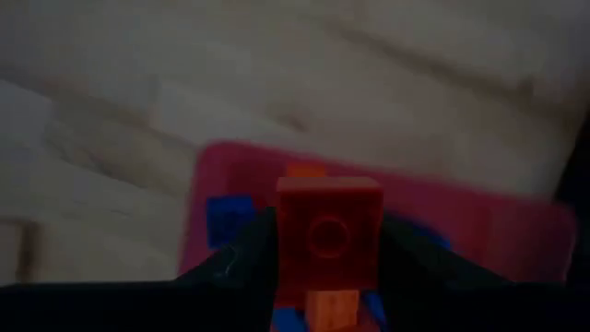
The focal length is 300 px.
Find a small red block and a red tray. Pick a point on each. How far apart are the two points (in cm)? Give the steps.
Small red block: pixel (328, 207), depth ≈ 8.2 cm
Red tray: pixel (509, 231), depth ≈ 26.1 cm
Offset in the image plane ≈ 18.3 cm
Depth offset = 26.1 − 8.2 = 17.9 cm
Straight-line distance = √(offset in the image plane² + depth offset²) = √(18.3² + 17.9²) = 25.6 cm
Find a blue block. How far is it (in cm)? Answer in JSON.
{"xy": [230, 208], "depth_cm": 20.5}
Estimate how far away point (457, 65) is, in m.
0.253
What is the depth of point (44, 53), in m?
0.244
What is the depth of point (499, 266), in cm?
26.3
